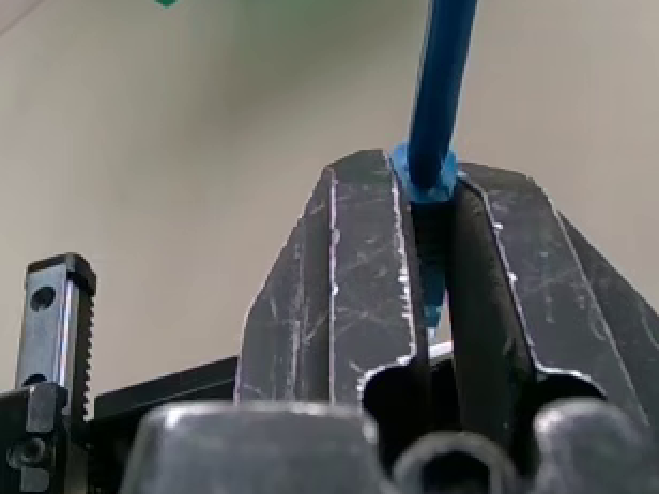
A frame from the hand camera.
Input: Estimate the camera's range to the surface at x=292, y=122.
(A) 6.1 inches (B) 16.1 inches (C) 9.9 inches
Output: (C) 9.9 inches
Input: Estimate the camera's range to the surface at x=129, y=420.
(A) 10.3 inches (B) 6.6 inches
Output: (B) 6.6 inches
Input: Estimate the camera's range to the surface at x=7, y=411.
(A) 2.9 inches (B) 5.9 inches (C) 12.0 inches
Output: (B) 5.9 inches
Input: Estimate the camera's range to the surface at x=565, y=7.
(A) 3.4 inches (B) 15.5 inches (C) 33.0 inches (D) 7.3 inches
Output: (D) 7.3 inches
Input: Estimate the camera's range to the surface at x=319, y=37.
(A) 10.0 inches (B) 14.8 inches (C) 6.7 inches (D) 4.6 inches
Output: (A) 10.0 inches
Input: Estimate the camera's range to the surface at x=26, y=477.
(A) 22.3 inches (B) 11.1 inches (C) 2.7 inches (D) 5.5 inches
Output: (D) 5.5 inches
